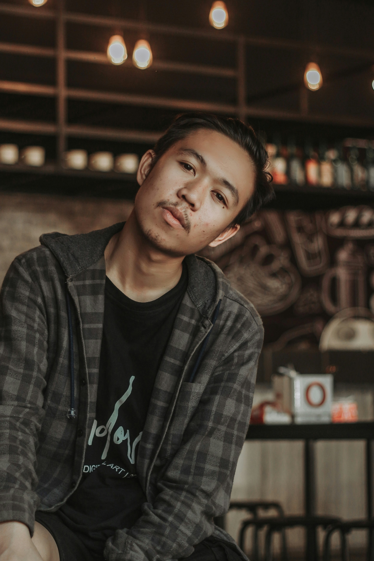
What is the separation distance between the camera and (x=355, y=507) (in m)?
4.91

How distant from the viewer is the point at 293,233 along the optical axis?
6815 mm

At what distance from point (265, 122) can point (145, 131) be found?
753 millimetres

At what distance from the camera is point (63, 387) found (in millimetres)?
1541

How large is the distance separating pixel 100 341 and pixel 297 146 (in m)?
4.66

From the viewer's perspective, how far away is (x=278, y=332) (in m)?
6.74

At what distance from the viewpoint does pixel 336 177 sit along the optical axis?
224 inches

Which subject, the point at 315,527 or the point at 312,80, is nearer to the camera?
the point at 315,527

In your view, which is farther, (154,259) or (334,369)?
(334,369)

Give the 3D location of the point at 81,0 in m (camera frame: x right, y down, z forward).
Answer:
(-0.69, -1.84, 5.91)

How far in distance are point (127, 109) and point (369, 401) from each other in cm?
219

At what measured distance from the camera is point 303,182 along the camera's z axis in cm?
559

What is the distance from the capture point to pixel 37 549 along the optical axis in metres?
1.31

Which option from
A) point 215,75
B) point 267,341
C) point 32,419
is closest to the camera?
point 32,419

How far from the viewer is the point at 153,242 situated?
5.04 feet

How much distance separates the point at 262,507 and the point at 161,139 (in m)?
2.22

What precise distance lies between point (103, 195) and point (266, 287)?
1734 millimetres

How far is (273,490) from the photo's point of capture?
4767 millimetres

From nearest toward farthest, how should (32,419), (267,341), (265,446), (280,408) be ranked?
(32,419)
(280,408)
(265,446)
(267,341)

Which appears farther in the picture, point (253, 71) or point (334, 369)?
point (253, 71)

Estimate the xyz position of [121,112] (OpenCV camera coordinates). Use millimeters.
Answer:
(-390, -1000, 5366)

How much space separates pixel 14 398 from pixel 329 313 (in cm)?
565

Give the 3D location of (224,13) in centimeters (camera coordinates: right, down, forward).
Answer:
(22, -153, 517)
